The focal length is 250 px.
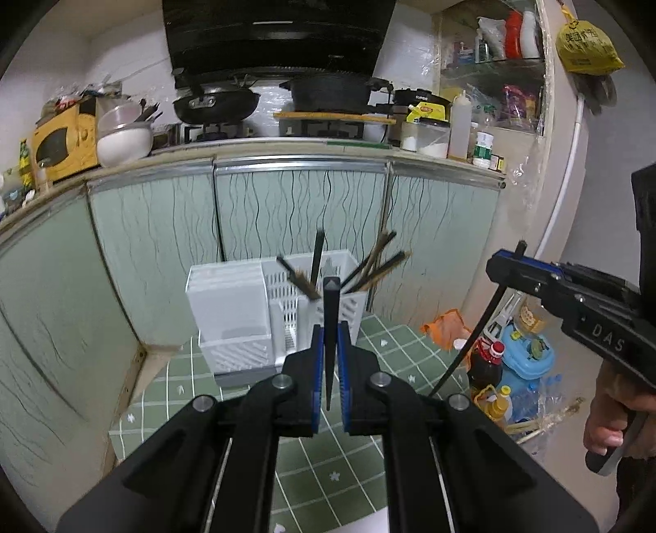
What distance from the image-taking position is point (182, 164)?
517 millimetres

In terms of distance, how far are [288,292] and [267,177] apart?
33.5cm

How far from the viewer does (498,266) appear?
135 millimetres

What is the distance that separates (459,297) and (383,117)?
2.441 ft

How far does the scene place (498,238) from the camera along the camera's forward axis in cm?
73.1

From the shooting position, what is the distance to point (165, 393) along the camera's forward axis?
0.320 metres

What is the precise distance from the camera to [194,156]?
0.519 metres

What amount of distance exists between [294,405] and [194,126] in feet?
3.250

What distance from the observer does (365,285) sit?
0.335 m

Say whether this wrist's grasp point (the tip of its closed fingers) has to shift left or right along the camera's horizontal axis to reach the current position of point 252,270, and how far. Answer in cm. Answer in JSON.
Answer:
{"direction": "left", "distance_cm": 10.1}

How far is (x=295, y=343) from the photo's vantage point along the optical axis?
36.6cm

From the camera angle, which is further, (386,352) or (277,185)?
(277,185)

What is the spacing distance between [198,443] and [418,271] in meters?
0.814

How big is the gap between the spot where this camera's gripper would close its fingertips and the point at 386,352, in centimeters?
36.4

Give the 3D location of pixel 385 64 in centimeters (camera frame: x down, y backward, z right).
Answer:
(-99.1, -88.3, 27.6)

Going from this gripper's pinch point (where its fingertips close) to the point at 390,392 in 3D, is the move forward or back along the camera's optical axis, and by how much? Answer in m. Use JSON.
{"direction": "back", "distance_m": 0.059}

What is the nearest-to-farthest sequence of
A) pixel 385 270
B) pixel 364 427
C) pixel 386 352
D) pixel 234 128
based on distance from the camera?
pixel 364 427, pixel 385 270, pixel 386 352, pixel 234 128

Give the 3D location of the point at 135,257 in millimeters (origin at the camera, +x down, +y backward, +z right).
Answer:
(-44, -614, -596)

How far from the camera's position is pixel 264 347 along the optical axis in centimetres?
33.9

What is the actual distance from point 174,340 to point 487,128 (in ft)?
4.458

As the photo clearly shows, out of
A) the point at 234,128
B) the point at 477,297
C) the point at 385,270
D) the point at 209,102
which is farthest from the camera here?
the point at 477,297

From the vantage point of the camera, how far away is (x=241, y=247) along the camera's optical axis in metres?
0.670

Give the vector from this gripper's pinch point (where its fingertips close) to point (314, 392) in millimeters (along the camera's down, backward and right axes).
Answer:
(6, 53, -4)

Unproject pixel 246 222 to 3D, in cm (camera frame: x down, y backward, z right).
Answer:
(-13.2, -63.4, -21.4)

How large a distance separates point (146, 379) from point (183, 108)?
1.004 metres

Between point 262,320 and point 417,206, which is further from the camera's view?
point 417,206
